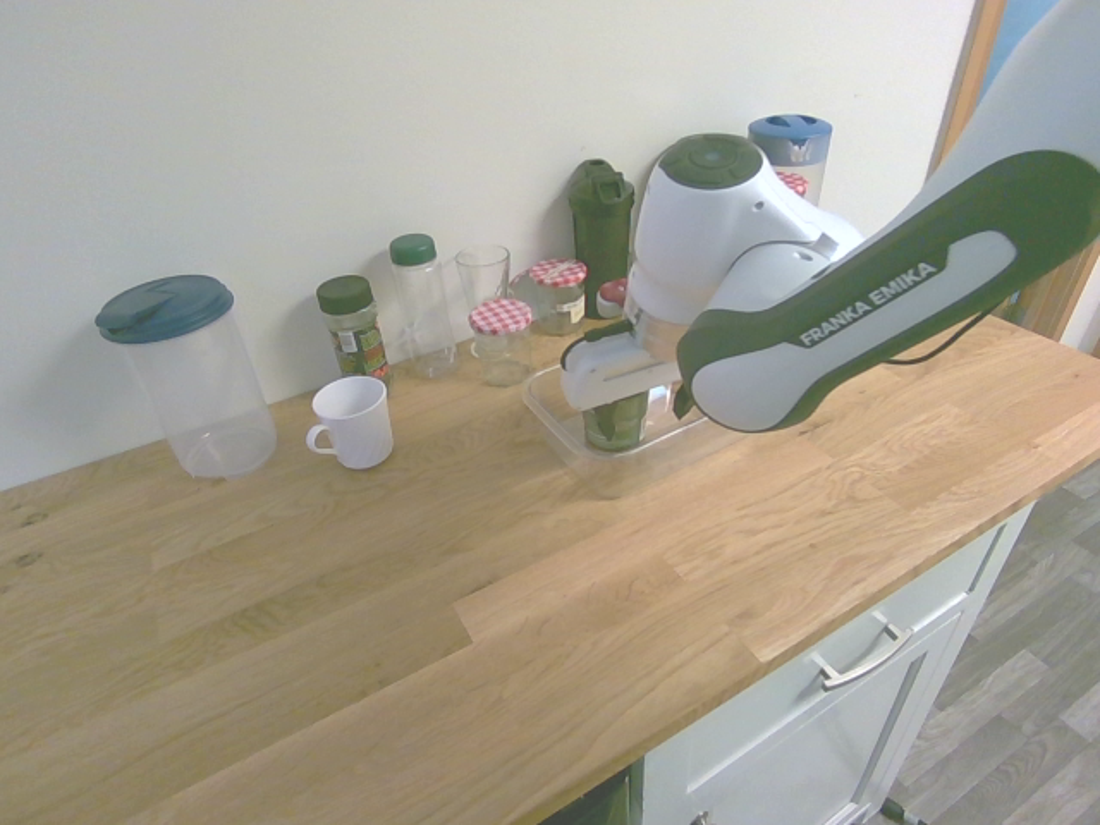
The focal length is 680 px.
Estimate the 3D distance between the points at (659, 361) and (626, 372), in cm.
3.3
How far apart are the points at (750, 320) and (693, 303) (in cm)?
11.9
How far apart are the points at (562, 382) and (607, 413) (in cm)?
7.2
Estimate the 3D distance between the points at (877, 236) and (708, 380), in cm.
13.3
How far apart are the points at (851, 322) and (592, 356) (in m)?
0.255
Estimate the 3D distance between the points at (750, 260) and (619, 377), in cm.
18.3
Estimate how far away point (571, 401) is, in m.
0.633
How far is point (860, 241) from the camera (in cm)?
47.9
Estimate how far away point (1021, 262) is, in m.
0.316
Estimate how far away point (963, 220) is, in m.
0.317
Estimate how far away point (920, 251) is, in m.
0.334
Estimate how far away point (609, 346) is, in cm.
59.9
